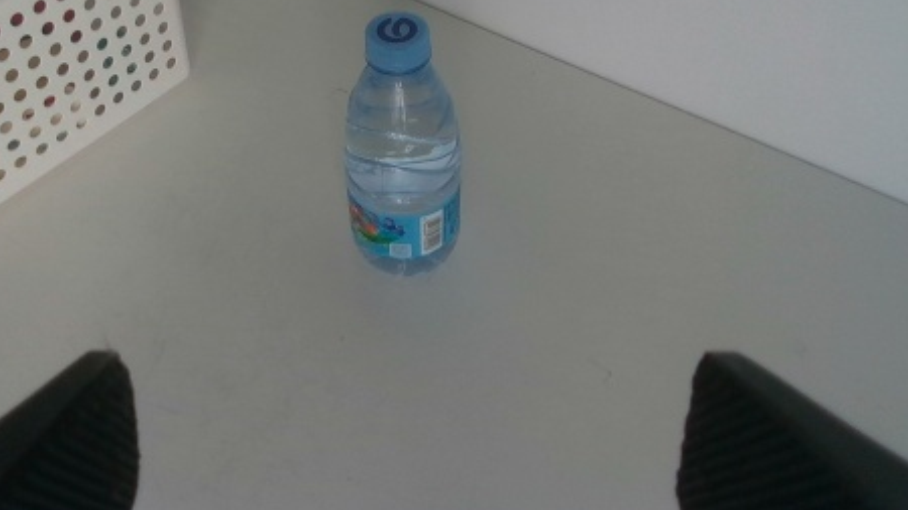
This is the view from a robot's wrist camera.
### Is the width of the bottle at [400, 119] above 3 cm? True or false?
true

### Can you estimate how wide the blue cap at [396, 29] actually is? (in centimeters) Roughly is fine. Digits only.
3

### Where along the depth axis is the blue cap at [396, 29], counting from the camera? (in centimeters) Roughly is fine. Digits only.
45

